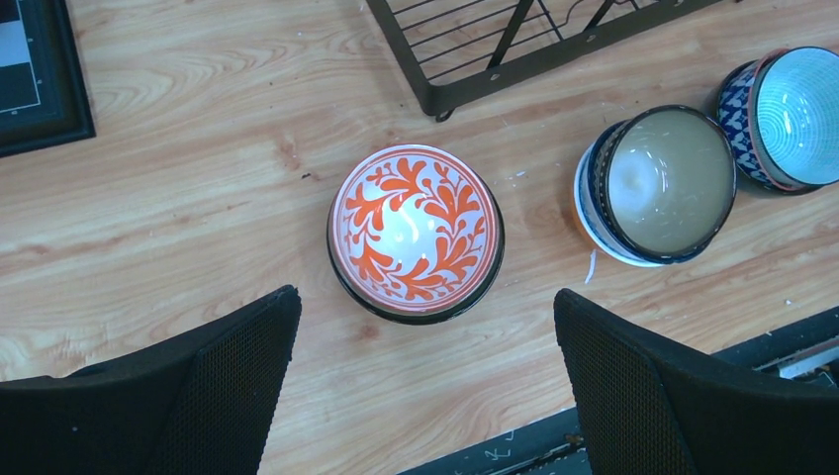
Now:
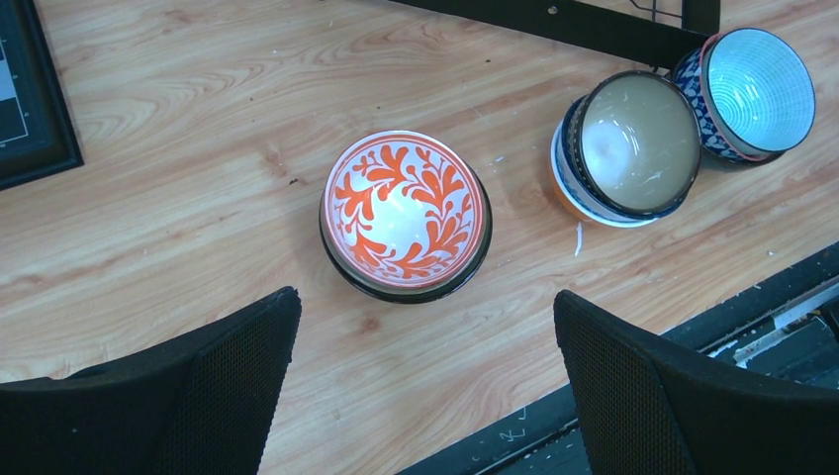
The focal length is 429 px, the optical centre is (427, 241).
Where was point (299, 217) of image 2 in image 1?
[308, 213]
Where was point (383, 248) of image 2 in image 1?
[389, 261]
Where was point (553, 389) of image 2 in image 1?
[544, 416]
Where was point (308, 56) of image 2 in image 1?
[333, 42]
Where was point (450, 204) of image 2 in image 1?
[463, 223]
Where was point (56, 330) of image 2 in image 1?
[59, 303]
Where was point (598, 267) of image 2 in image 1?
[606, 297]
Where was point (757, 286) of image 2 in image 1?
[768, 333]
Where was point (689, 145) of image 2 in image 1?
[719, 195]
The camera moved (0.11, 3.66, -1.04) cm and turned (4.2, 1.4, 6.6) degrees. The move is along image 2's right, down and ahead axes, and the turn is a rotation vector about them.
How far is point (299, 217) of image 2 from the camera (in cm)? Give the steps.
Match in image 1: (308, 213)
Lens distortion: small
With the camera's turn undone = (308, 213) rotated by (-4.2, -1.4, -6.6) degrees = (296, 259)
Parallax in y = 259 - 217 = 42 px
Pixels from centre = 259 - 241 = 18 px
Depth = (focal length * move down - pixels from centre * move ahead) / parallax = (429 * 3.66 - 18 * (-1.04)) / 42 = (1570.14 - (-18.72)) / 42 = 1588.86 / 42 = 37.8 cm
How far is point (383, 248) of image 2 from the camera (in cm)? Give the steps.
Match in image 1: (389, 261)
Lens distortion: small
With the camera's turn undone = (389, 261) rotated by (-4.2, -1.4, -6.6) degrees = (383, 298)
Parallax in y = 298 - 248 = 50 px
Pixels from centre = 298 - 241 = 57 px
Depth = (focal length * move down - pixels from centre * move ahead) / parallax = (429 * 3.66 - 57 * (-1.04)) / 50 = (1570.14 - (-59.28)) / 50 = 1629.42 / 50 = 32.6 cm
